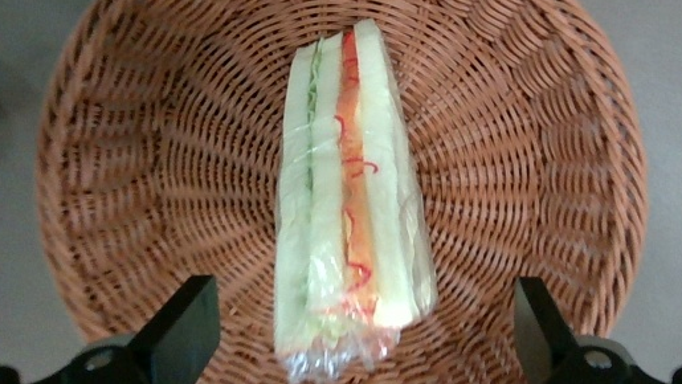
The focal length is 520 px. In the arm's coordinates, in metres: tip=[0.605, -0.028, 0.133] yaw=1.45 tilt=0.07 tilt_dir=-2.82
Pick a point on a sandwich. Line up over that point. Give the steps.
Sandwich: at (347, 201)
Going straight down, the gripper lands at: (373, 274)
Error right in the picture ≈ -0.011 m
Error up in the picture ≈ 0.020 m
Picture right, in the arm's axes = (cos(yaw), sin(yaw)) = (cos(1.45), sin(1.45)) = (0.121, 0.993)
Picture up, in the arm's axes = (-sin(yaw), cos(yaw)) = (-0.993, 0.121)
Move = error right * picture right + error up * picture up = -0.011 * (0.121, 0.993) + 0.020 * (-0.993, 0.121) = (-0.021, -0.009) m
Target = tip + move = (0.605, -0.028) + (-0.021, -0.009) = (0.584, -0.037) m
Length of the move = sqrt((-0.021)^2 + (-0.009)^2) = 0.023 m
Lined up to begin with (within 0.02 m)? 0.023 >= 0.02, so no
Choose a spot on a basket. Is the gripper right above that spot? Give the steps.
Basket: at (539, 60)
Going straight down, the gripper lands at: (373, 274)
Error right in the picture ≈ 0.075 m
Error up in the picture ≈ 0.072 m
Picture right, in the arm's axes = (cos(yaw), sin(yaw)) = (cos(1.45), sin(1.45)) = (0.121, 0.993)
Picture up, in the arm's axes = (-sin(yaw), cos(yaw)) = (-0.993, 0.121)
Move = error right * picture right + error up * picture up = 0.075 * (0.121, 0.993) + 0.072 * (-0.993, 0.121) = (-0.062, 0.083) m
Target = tip + move = (0.605, -0.028) + (-0.062, 0.083) = (0.543, 0.055) m
Length of the move = sqrt((-0.062)^2 + 0.083^2) = 0.104 m
Lined up (within 0.02 m)? 0.104 >= 0.02, so no
